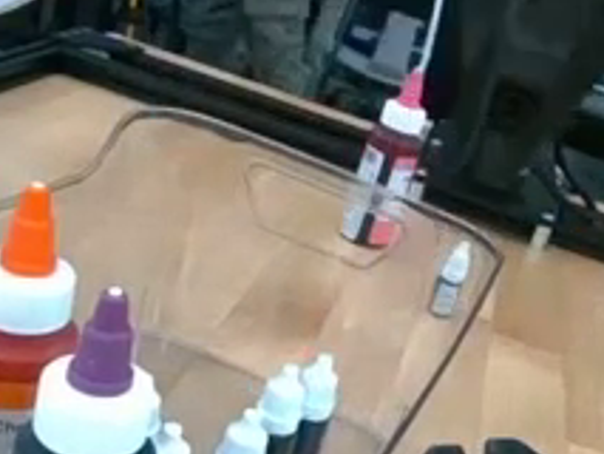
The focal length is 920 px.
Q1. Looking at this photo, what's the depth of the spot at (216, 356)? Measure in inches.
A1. 17.7 in

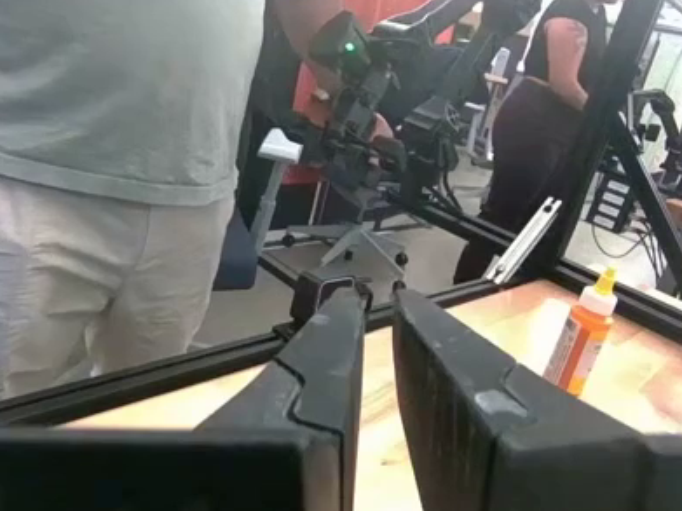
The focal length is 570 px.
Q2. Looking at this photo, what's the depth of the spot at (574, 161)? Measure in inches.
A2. 31.7 in

